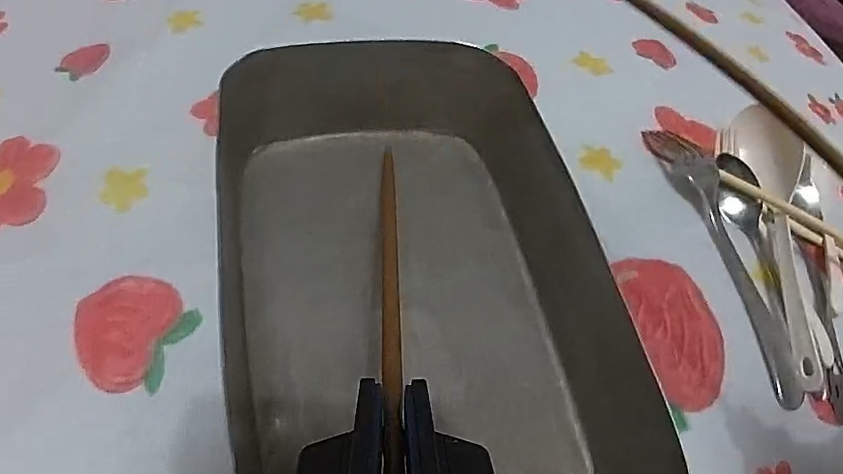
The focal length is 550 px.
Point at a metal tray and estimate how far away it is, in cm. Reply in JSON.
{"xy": [520, 336], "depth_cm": 21.1}
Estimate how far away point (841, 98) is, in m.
0.39
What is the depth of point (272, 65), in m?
0.22
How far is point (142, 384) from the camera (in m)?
0.18
